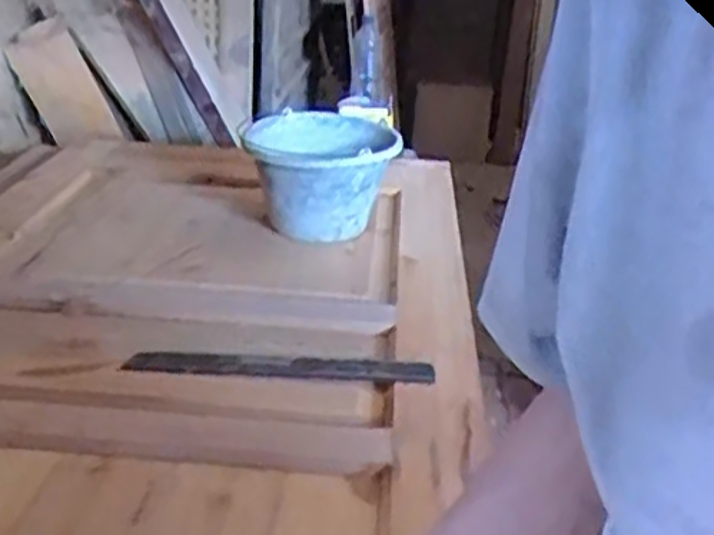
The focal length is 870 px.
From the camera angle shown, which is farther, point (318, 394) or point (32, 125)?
point (32, 125)

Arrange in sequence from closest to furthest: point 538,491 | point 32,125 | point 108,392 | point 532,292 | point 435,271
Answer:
point 532,292 < point 538,491 < point 108,392 < point 435,271 < point 32,125

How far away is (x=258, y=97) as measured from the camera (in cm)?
279.5

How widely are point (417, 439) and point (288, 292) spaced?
44.1cm

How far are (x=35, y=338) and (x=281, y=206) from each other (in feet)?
1.66

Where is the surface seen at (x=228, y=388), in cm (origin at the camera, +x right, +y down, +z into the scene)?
(-15.2, 14.3, 101.9)

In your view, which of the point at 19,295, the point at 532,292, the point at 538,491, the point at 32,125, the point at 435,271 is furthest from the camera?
the point at 32,125

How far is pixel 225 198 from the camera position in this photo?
1648 millimetres

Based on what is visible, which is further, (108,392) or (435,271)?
(435,271)

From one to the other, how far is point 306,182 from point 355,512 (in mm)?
699

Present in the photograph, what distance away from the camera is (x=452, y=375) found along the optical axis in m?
1.03

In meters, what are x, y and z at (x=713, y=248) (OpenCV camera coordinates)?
(0.122, -0.007, 0.303)

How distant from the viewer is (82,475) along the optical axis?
84.1 centimetres

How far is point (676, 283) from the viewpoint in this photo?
318 millimetres

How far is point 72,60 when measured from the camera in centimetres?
270.7

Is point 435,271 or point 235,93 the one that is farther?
point 235,93

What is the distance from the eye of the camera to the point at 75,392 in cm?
98.5

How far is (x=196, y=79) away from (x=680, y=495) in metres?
2.29

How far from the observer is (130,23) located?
2.41m

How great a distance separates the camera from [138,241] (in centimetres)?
142.0

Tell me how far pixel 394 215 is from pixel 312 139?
0.21m

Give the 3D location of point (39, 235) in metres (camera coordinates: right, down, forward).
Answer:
(-0.531, -0.054, 1.427)

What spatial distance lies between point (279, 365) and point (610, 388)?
2.480 feet
